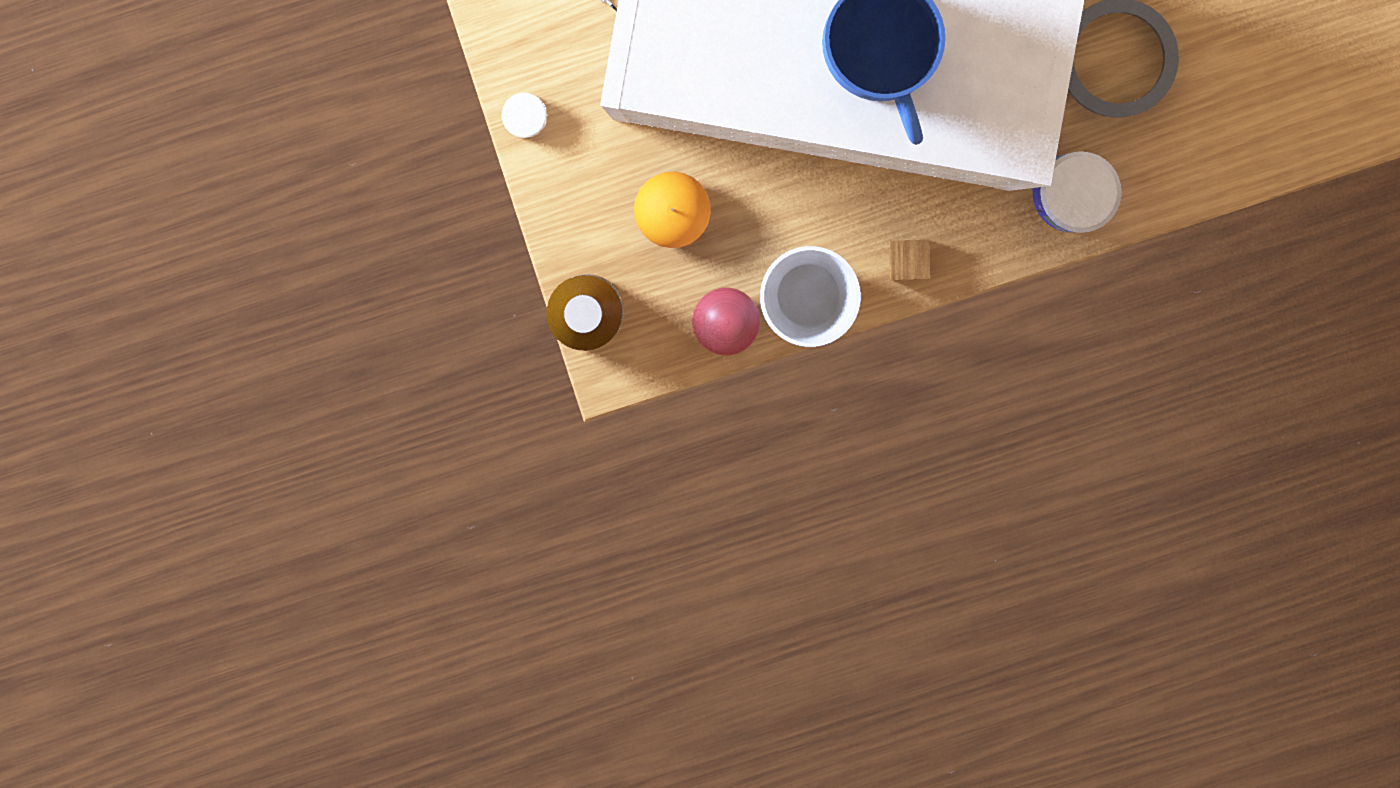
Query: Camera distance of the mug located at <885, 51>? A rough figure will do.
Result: It's roughly 14 feet from the lens.
